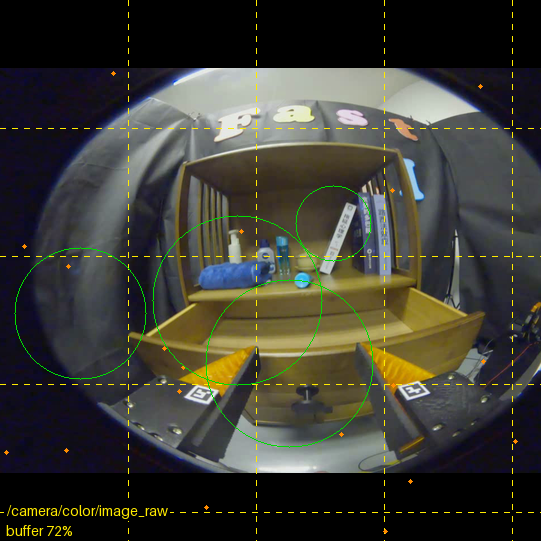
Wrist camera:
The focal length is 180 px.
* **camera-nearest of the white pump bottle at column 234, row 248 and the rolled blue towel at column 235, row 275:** The rolled blue towel
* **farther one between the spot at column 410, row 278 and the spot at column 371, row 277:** The spot at column 371, row 277
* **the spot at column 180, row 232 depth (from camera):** 0.386 meters
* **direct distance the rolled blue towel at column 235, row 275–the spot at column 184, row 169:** 0.350 meters
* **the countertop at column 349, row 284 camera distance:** 0.386 meters
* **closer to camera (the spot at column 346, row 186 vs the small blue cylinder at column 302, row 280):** The small blue cylinder at column 302, row 280
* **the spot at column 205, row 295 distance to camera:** 0.422 meters
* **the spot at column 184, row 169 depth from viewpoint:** 0.368 meters
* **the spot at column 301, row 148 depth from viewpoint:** 0.343 meters
